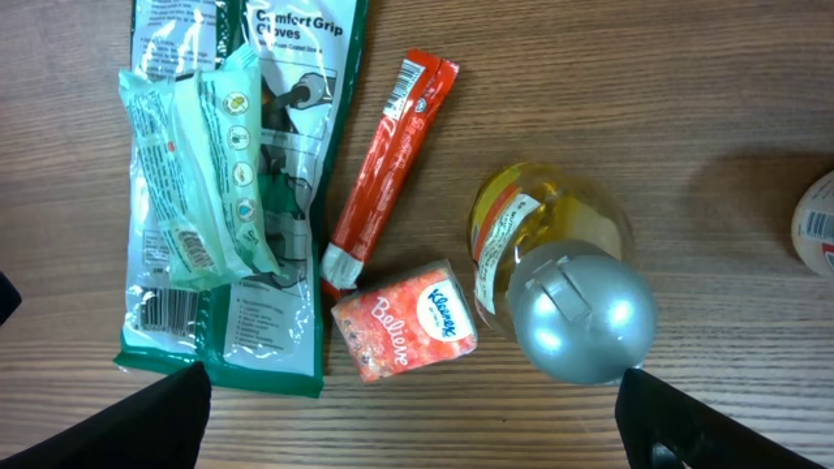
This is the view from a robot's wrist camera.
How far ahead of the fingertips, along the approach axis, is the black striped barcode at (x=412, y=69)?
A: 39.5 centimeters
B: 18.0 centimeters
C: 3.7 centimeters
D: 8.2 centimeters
B
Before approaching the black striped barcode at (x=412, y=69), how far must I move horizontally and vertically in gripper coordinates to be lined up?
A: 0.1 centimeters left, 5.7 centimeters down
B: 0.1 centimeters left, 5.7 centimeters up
B
